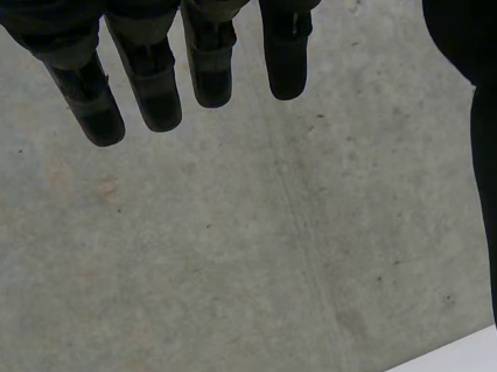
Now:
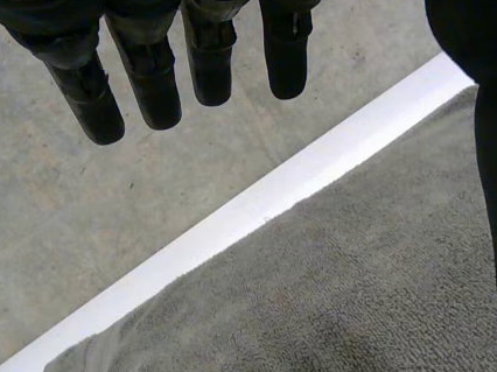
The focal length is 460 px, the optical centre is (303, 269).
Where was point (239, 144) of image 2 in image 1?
[317, 358]
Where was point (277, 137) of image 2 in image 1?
[354, 358]
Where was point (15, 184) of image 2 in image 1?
[108, 358]
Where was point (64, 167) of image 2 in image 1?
[155, 351]
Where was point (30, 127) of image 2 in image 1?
[139, 313]
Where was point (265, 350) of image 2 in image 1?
out of view
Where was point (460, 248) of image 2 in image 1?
out of view
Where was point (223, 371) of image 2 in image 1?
out of view
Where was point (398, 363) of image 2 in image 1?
out of view
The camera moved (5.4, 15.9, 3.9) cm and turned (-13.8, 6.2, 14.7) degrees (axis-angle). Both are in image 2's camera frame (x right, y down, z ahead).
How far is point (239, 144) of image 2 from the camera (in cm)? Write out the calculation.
In image 1: (317, 358)
Lens distortion: small
With the camera's turn undone = (317, 358) rotated by (13.8, -6.2, -14.7) degrees = (275, 247)
Parallax in y = 247 - 144 = 103 px
Pixels from centre = 247 - 269 = -22 px
Depth = (focal length × move down - pixels from centre × move ahead) / parallax = (460 × 15.9 - (-22) × 3.9) / 103 = (7314 - (-85.8)) / 103 = 7399.8 / 103 = 71.8 cm
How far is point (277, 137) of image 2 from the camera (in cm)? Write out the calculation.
In image 1: (354, 358)
Lens distortion: small
With the camera's turn undone = (354, 358) rotated by (13.8, -6.2, -14.7) degrees = (310, 238)
Parallax in y = 238 - 137 = 101 px
Pixels from centre = 238 - 269 = -31 px
Depth = (focal length × move down - pixels from centre × move ahead) / parallax = (460 × 15.9 - (-31) × 3.9) / 101 = (7314 - (-120.9)) / 101 = 7434.9 / 101 = 73.6 cm
